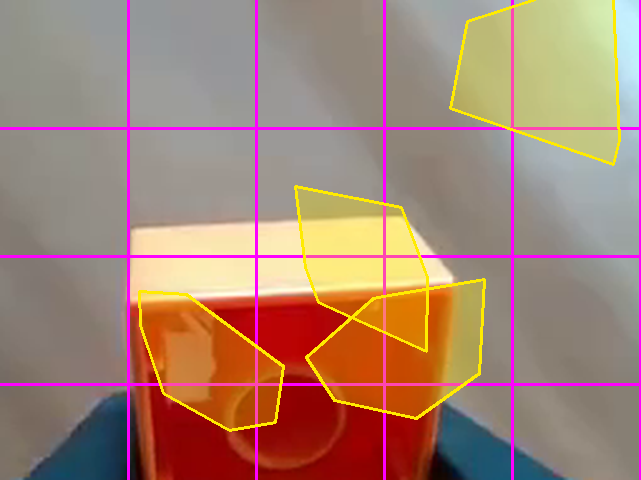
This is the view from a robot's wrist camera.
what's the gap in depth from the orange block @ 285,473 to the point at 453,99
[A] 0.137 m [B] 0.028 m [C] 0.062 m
A

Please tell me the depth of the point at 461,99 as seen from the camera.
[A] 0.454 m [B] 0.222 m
B

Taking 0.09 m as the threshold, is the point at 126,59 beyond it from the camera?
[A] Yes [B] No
A

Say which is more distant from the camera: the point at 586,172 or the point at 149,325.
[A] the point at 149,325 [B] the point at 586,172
B

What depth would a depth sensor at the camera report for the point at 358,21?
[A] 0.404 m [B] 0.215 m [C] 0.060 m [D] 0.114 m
B

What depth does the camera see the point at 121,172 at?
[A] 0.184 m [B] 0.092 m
A

